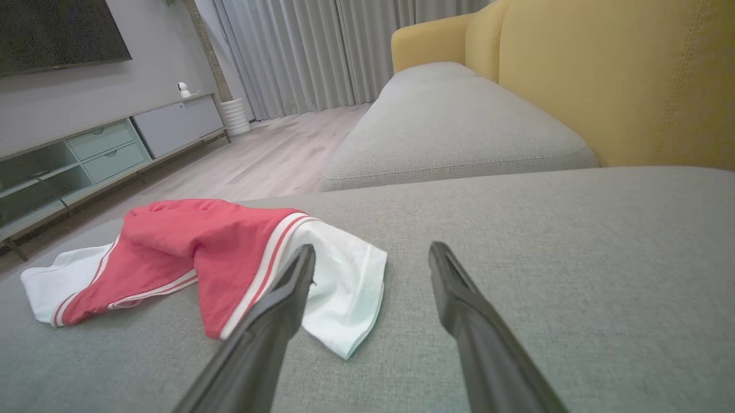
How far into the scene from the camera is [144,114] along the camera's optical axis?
6.522 feet

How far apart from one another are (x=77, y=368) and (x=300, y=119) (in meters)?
3.44

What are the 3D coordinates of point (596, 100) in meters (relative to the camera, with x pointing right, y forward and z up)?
(0.441, 0.530, 0.250)

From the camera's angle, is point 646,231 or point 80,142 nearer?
point 646,231

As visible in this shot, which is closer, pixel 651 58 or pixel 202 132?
pixel 651 58

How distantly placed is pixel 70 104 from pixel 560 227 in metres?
2.84

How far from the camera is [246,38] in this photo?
3.36 meters

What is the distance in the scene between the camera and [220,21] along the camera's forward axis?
3303mm

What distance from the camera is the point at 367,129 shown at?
0.77 metres

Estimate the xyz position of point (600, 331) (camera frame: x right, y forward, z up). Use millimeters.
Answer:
(137, 162, -60)

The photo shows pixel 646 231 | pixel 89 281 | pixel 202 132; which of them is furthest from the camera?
pixel 202 132

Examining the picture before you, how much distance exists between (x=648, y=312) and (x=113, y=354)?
382 millimetres

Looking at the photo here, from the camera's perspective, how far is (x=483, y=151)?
0.53 meters

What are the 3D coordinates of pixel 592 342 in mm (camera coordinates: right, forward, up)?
(129, 158, -65)

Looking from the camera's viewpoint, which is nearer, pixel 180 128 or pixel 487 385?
pixel 487 385

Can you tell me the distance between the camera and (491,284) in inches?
8.07

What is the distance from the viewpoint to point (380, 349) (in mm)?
179

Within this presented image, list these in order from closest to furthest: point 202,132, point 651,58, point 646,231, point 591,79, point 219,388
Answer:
point 219,388, point 646,231, point 651,58, point 591,79, point 202,132

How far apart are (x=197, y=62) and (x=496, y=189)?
143.08 inches

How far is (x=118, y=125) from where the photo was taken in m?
1.84

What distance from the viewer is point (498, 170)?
51.5cm

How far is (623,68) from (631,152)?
0.463 ft

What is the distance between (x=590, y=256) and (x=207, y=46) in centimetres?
368.8
